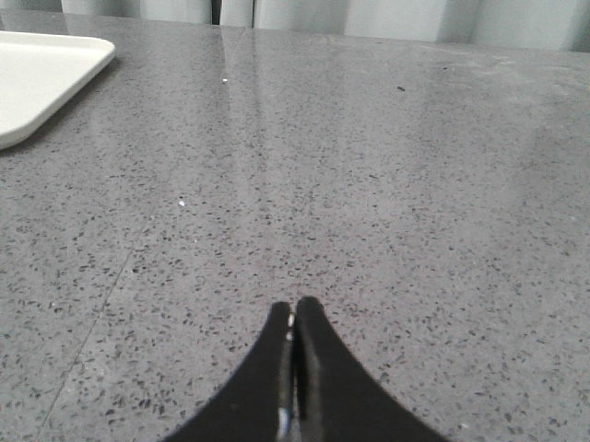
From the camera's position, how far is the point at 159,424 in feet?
0.47

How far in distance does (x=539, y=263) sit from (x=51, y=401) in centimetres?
21.4

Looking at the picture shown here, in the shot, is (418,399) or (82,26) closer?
(418,399)

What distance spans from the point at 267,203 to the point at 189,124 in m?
0.11

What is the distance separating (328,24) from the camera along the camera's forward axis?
59.8cm

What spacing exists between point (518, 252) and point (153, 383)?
0.18 metres

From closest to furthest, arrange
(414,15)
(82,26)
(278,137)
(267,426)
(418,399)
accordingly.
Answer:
(267,426) → (418,399) → (278,137) → (82,26) → (414,15)

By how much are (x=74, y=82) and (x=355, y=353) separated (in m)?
0.29

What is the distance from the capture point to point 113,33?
504 millimetres

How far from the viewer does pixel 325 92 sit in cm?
39.8

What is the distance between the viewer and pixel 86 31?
50.5cm

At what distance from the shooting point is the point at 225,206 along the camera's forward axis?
0.798 ft

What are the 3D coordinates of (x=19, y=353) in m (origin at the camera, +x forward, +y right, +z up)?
(0.161, -0.096, -0.050)

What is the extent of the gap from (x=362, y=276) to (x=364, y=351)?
0.04 meters

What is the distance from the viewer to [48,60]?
1.337 feet

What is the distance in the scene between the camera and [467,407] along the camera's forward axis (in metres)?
0.16

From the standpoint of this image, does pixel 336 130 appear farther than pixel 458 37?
No

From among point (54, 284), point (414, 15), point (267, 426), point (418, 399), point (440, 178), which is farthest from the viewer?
point (414, 15)

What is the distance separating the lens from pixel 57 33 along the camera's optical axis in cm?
49.1

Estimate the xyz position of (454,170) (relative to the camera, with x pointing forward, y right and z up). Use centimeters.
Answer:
(29.4, 10.5, 2.5)

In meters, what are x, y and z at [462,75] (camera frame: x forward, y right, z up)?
(0.466, 0.173, 0.138)

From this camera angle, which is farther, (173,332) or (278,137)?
(278,137)

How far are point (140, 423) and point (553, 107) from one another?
1.360 ft
